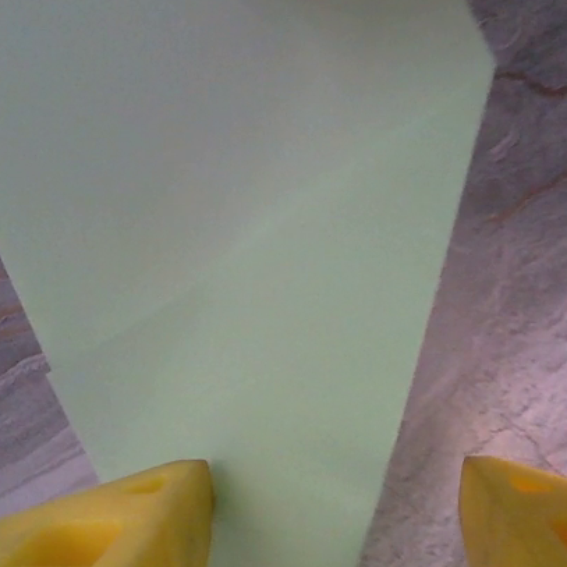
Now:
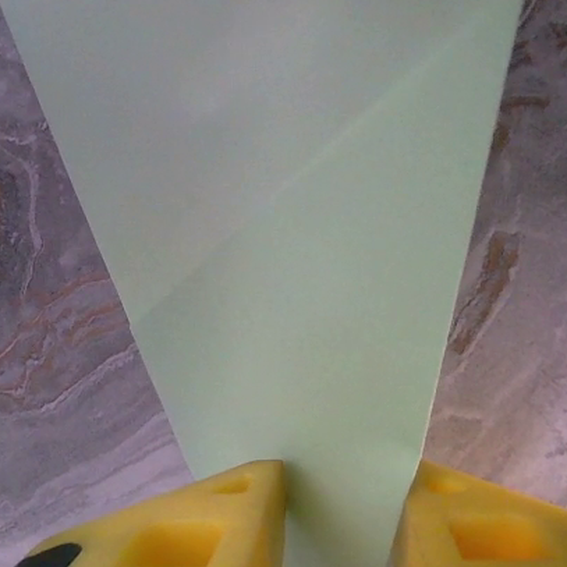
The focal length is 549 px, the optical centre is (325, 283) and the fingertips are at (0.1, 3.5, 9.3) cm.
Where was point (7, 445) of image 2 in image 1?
out of view
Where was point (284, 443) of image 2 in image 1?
[212, 448]
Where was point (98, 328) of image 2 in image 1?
[10, 328]
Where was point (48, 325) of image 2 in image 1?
out of view
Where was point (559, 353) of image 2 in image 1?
[477, 359]
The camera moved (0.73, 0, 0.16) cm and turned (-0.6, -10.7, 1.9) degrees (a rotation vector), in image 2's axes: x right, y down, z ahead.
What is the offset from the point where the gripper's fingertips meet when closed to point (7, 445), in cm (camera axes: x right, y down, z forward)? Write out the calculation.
Match in image 1: out of view, so can't triangulate
Depth ≈ 12.3 cm
Right of the camera = (x - centre x) × depth / focal length = (7 - 325) × 12.3 / 549 = -7.1 cm
Down from the camera = (y - centre y) × depth / focal length = (445 - 283) × 12.3 / 549 = 3.6 cm
Offset = (right, down, depth) - fingertips = (-7.1, 3.6, 12.3) - (0.1, 3.5, 9.3) = (-7.2, 0.1, 3.0) cm
Between the fingers? no
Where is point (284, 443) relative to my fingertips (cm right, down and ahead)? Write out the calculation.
Match in image 1: (212, 448)
Lens distortion: small
With the camera's turn undone = (212, 448) rotated by (0.6, 10.7, -1.9) degrees = (322, 440)
Disparity in x = 322 - 284 = 38 px
Pixels from centre = 322 - 325 = -3 px
Depth = (focal length × move right - pixels from centre × move ahead) / disparity = (549 × 0.73 - (-3) × 0.16) / 38 = (400.77 - (-0.48)) / 38 = 401.25 / 38 = 10.6 cm
Right of the camera = (x - centre x) × depth / focal length = (284 - 325) × 10.6 / 549 = -0.8 cm
Down from the camera = (y - centre y) × depth / focal length = (443 - 283) × 10.6 / 549 = 3.1 cm
Offset = (right, down, depth) - fingertips = (-0.8, 3.1, 10.6) - (0.1, 3.5, 9.3) = (-0.9, -0.4, 1.3) cm
Between the fingers? maybe
